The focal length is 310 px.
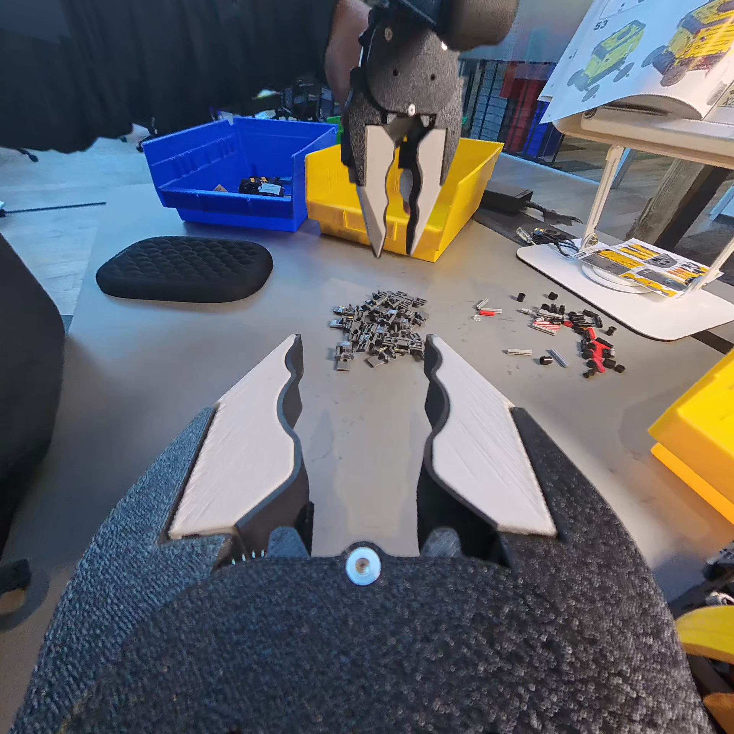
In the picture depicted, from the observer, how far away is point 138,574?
0.176ft

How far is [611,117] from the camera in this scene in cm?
31.6

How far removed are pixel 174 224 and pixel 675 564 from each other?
658 mm

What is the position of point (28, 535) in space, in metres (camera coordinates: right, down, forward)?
(-0.190, 0.094, 0.173)

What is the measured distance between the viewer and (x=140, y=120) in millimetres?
299

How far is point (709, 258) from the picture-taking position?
2.11m

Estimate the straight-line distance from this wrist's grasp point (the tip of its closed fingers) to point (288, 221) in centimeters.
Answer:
38.2

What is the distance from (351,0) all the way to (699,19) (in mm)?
287

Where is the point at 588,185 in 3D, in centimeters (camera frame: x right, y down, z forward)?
(235.4, -192.7, 327.8)

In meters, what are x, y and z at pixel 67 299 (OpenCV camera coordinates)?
(-1.434, -0.324, 1.472)

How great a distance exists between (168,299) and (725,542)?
1.608 feet

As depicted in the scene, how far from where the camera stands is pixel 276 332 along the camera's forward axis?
308 millimetres

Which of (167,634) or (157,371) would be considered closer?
(167,634)

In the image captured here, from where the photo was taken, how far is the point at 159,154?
0.44 m

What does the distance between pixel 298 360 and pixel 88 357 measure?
264 millimetres

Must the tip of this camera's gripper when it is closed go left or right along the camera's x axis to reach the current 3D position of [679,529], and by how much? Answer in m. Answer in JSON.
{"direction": "right", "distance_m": 0.192}

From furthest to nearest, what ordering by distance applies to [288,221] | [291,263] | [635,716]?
[288,221] > [291,263] > [635,716]

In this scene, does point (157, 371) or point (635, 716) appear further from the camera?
point (157, 371)

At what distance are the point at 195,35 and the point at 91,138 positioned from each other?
0.14 meters

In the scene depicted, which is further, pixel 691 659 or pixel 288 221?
pixel 288 221

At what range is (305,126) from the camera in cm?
59.8

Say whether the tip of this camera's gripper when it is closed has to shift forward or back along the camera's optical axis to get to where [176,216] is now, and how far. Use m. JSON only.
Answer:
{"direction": "forward", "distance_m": 0.356}

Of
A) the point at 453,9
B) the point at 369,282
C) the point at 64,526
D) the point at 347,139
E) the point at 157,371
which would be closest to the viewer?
the point at 453,9

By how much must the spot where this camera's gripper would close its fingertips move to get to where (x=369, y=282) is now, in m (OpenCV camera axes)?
(0.003, -0.090, 0.230)

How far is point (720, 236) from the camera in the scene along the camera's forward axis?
7.942 feet

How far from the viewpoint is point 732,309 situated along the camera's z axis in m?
0.36

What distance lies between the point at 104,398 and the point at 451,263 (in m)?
0.41
